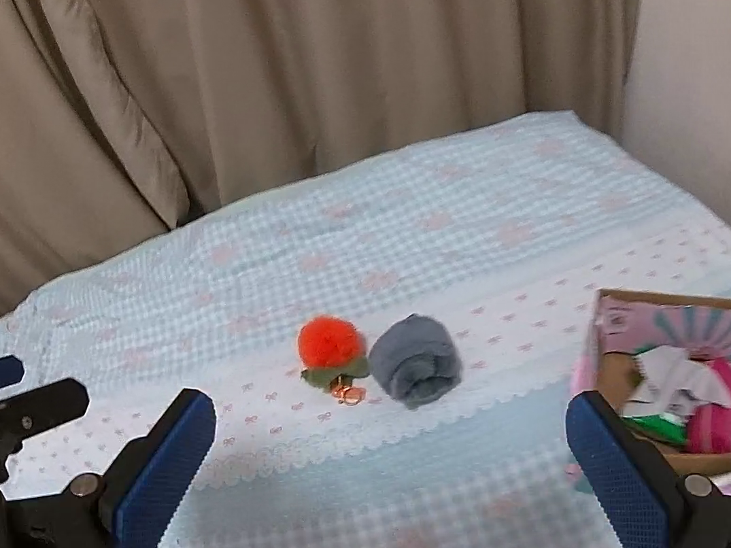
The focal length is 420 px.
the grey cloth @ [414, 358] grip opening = 8.8cm
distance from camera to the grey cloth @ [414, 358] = 41.2cm
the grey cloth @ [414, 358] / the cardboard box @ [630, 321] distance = 22.4cm
